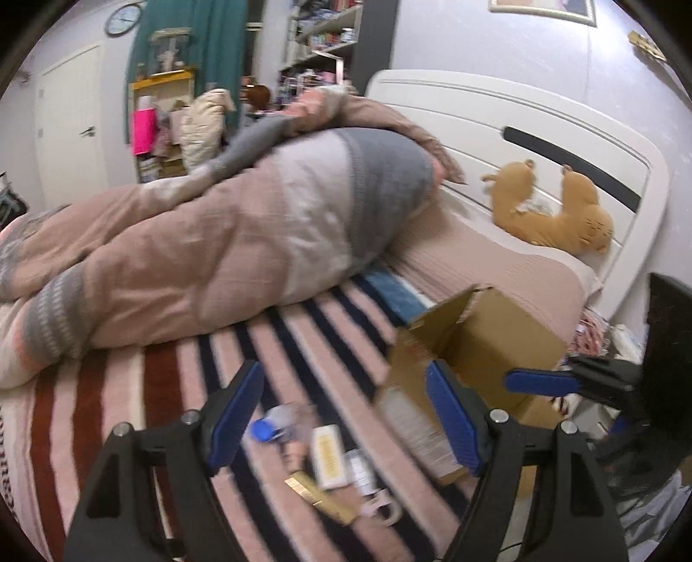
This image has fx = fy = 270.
[request] Estimate the distance from the camera to the point at <478, 451>. Answer in a sentence.
[reply] The camera sees the point at <478, 451> at a depth of 60 mm.
[request] What's the z-distance of the point at <179, 222> from the camera? Tell me briefly.
[reply] The point at <179, 222> is at a depth of 336 mm.
[request] Which lies at the greater depth: the point at <571, 263> or the point at <224, 365>? Answer in a sentence.
[reply] Of the point at <571, 263> and the point at <224, 365>, the camera is farther from the point at <571, 263>.
